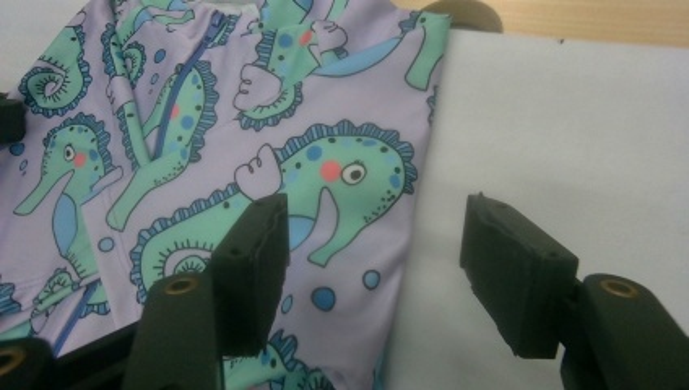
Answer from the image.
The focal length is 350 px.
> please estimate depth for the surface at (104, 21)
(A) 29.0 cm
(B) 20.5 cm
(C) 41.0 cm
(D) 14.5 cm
B
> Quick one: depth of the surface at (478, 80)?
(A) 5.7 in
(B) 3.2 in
A
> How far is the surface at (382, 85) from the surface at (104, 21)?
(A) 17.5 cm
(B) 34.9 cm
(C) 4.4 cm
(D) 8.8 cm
A
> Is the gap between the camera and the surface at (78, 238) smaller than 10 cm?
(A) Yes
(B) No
B
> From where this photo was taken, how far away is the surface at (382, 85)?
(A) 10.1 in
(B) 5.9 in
B
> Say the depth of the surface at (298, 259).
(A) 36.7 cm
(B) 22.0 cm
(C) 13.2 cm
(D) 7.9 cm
C
